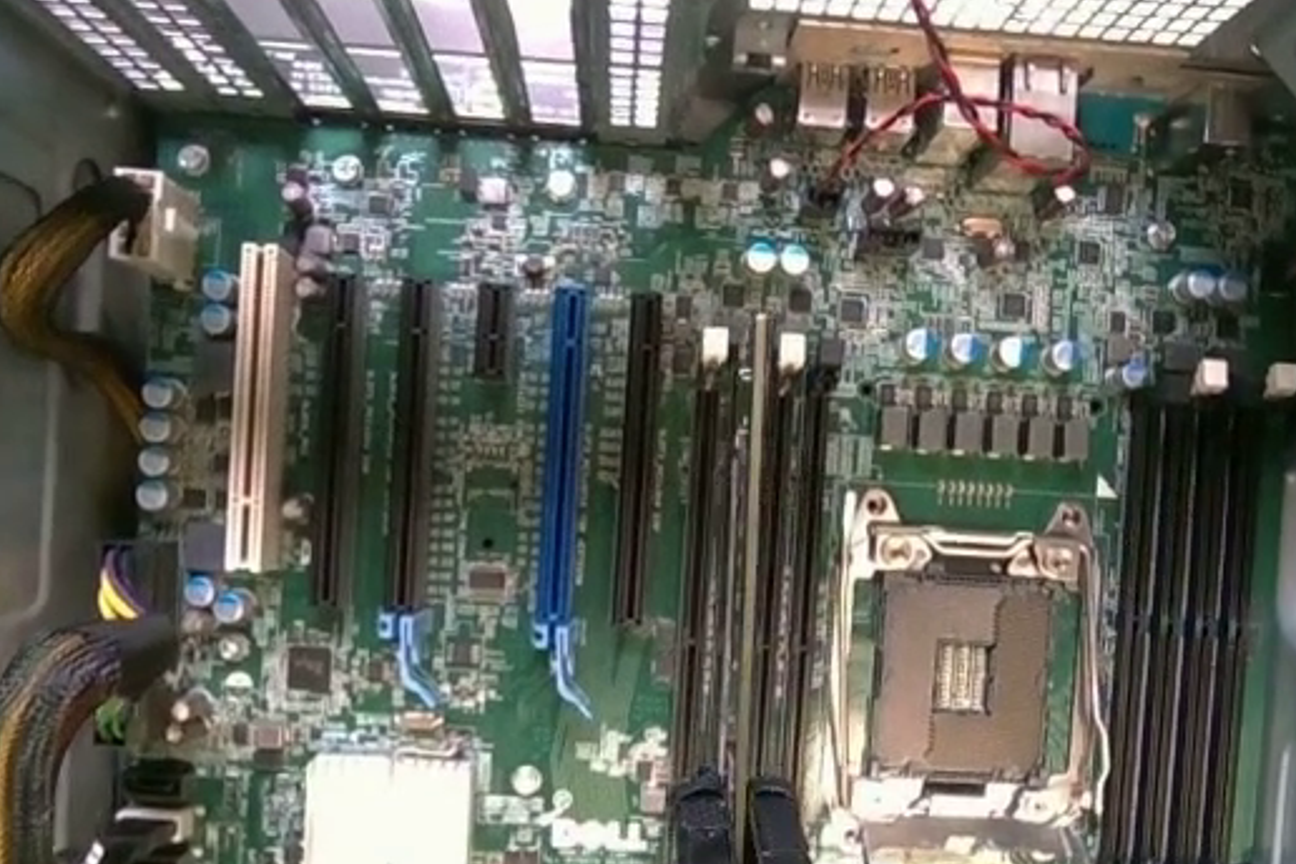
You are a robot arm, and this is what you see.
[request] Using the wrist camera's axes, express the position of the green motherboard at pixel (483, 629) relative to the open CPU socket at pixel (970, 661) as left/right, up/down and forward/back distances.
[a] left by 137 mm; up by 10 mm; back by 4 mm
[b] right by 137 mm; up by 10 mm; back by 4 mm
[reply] [a]
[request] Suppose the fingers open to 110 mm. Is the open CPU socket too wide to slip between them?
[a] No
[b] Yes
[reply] [a]
